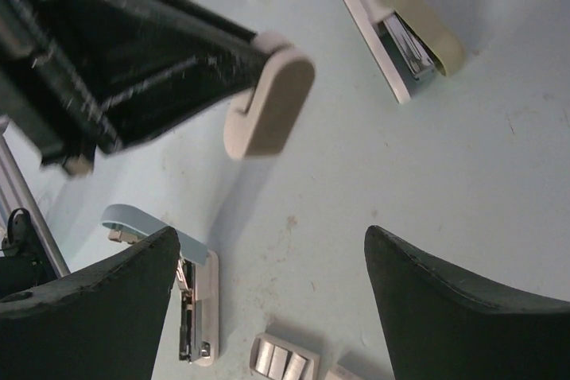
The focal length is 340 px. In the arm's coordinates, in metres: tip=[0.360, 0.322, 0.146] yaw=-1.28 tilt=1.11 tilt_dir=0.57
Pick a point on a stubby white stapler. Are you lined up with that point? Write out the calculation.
Stubby white stapler: pixel (269, 103)
Spot straight below the gripper: (358, 237)
Error right in the picture: about 0.000 m
Error up in the picture: about 0.059 m
Picture right, in the arm's axes = (cos(yaw), sin(yaw)) = (cos(-1.28), sin(-1.28)) = (0.287, -0.958)
Picture up, in the arm's axes = (-sin(yaw), cos(yaw)) = (0.958, 0.287)
Move = error right * picture right + error up * picture up = 0.000 * (0.287, -0.958) + 0.059 * (0.958, 0.287) = (0.057, 0.017) m
Goal = tip + move = (0.360, 0.322) + (0.057, 0.017) = (0.417, 0.339) m
Length of the move = sqrt(0.057^2 + 0.017^2) = 0.059 m
Lined up (within 0.02 m)? 0.059 >= 0.02, so no
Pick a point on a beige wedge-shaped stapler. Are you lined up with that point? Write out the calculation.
Beige wedge-shaped stapler: pixel (409, 36)
Spot straight below the gripper: (358, 237)
Error right in the picture: about 0.051 m
Error up in the picture: about 0.140 m
Picture right, in the arm's axes = (cos(yaw), sin(yaw)) = (cos(-1.28), sin(-1.28)) = (0.287, -0.958)
Picture up, in the arm's axes = (-sin(yaw), cos(yaw)) = (0.958, 0.287)
Move = error right * picture right + error up * picture up = 0.051 * (0.287, -0.958) + 0.140 * (0.958, 0.287) = (0.149, -0.009) m
Goal = tip + move = (0.360, 0.322) + (0.149, -0.009) = (0.509, 0.313) m
Length of the move = sqrt(0.149^2 + (-0.009)^2) = 0.149 m
Lined up (within 0.02 m)? 0.149 >= 0.02, so no
